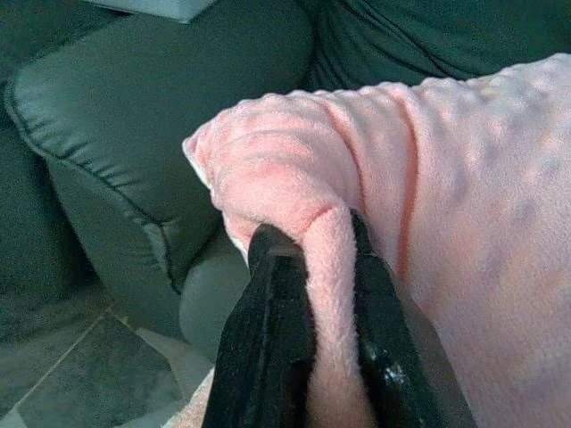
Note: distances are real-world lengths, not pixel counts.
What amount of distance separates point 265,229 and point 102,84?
0.34 meters

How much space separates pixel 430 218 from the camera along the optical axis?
0.360ft

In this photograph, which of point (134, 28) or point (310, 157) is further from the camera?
point (134, 28)

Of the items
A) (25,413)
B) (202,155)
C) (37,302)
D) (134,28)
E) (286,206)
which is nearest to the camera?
(286,206)

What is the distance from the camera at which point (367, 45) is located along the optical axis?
0.67 meters

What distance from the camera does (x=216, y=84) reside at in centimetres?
42.0

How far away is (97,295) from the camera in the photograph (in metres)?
0.82

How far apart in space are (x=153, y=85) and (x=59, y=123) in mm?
96

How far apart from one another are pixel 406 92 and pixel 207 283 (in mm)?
329

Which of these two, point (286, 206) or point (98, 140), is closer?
point (286, 206)

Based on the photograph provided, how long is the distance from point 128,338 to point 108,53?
61.2cm

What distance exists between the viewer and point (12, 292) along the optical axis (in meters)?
0.80

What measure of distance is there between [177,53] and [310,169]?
37.5 centimetres

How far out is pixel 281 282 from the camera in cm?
6.5

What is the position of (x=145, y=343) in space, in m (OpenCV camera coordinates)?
(-0.304, 0.285, 0.766)

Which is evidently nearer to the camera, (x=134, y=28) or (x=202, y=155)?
(x=202, y=155)

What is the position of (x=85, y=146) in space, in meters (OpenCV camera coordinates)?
(-0.187, -0.059, 0.330)

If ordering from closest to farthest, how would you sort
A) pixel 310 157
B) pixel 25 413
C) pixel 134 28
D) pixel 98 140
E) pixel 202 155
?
pixel 310 157 < pixel 202 155 < pixel 98 140 < pixel 134 28 < pixel 25 413

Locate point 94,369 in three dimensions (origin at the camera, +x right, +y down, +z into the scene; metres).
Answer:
(-0.388, 0.318, 0.714)

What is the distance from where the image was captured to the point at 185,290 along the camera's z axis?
0.43 meters

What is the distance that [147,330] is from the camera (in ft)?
2.54

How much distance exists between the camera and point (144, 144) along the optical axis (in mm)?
342

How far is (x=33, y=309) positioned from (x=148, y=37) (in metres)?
0.69
